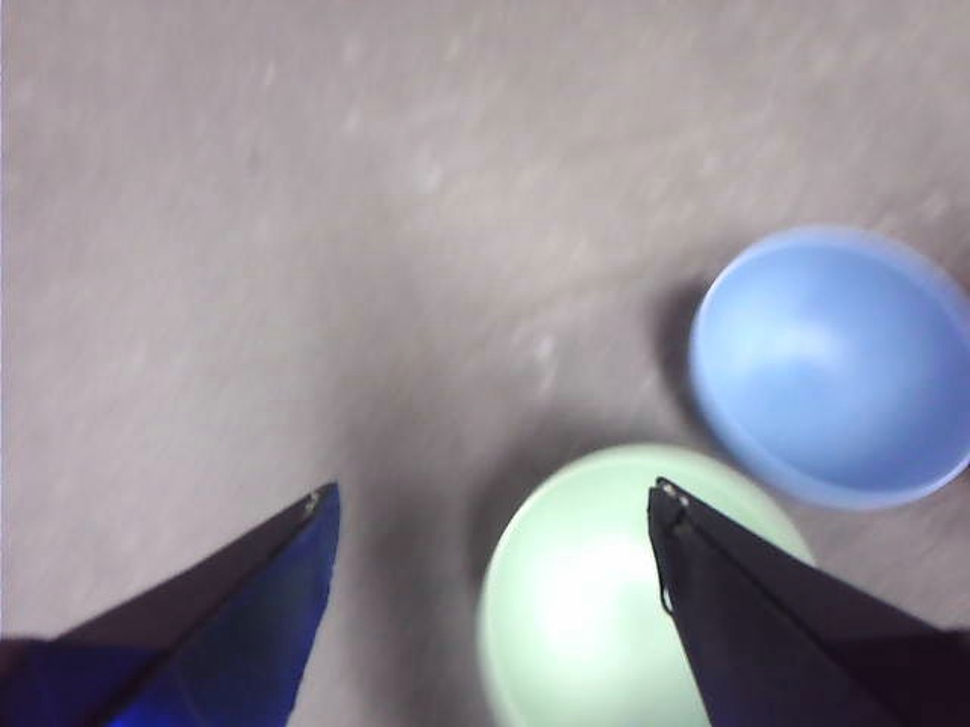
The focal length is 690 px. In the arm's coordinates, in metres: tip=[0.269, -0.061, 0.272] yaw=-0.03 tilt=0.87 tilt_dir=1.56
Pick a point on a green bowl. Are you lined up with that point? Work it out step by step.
Green bowl: at (581, 650)
Where the gripper would land if lowered vertically: (512, 647)
Gap right in the picture ≈ 0.035 m
Gap up in the picture ≈ 0.003 m
Picture right, in the arm's axes = (cos(yaw), sin(yaw)) = (cos(-0.03), sin(-0.03)) = (1.000, -0.030)
Picture up, in the arm's axes = (-sin(yaw), cos(yaw)) = (0.030, 1.000)
Move = gap right · picture right + gap up · picture up = 0.035 · (1.000, -0.030) + 0.003 · (0.030, 1.000) = (0.035, 0.002) m
Goal = tip + move = (0.269, -0.061) + (0.035, 0.002) = (0.304, -0.059) m
Distance to move = √(0.035² + 0.002²) = 0.035 m
Lined up (within 0.02 m)? 0.035 ≥ 0.02, so no
